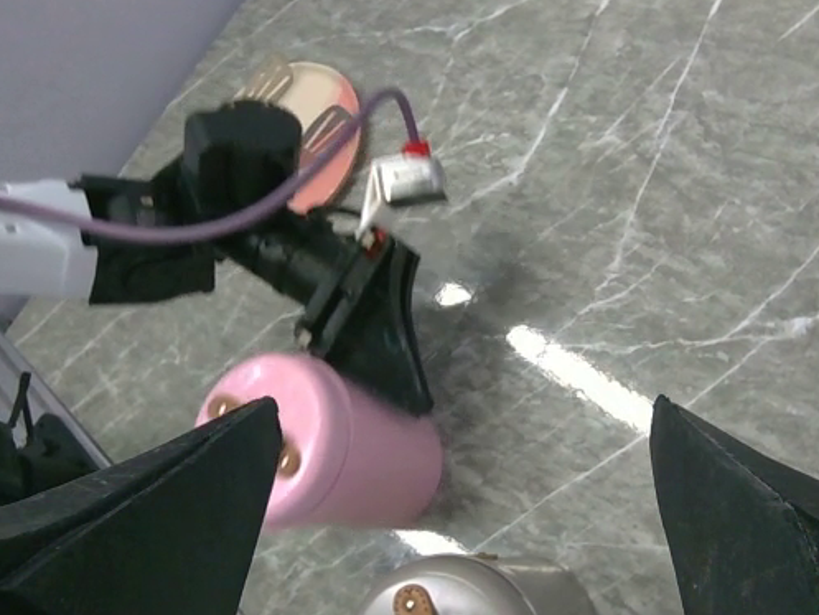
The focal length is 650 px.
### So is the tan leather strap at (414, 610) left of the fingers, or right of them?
Left for the tan leather strap at (414, 610).

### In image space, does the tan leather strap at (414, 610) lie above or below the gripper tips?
The tan leather strap at (414, 610) appears below the gripper tips in the 2D image.

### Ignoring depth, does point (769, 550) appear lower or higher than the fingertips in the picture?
Point (769, 550) is lower in the picture.

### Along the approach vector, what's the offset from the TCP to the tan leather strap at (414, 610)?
Approximately 19 mm.

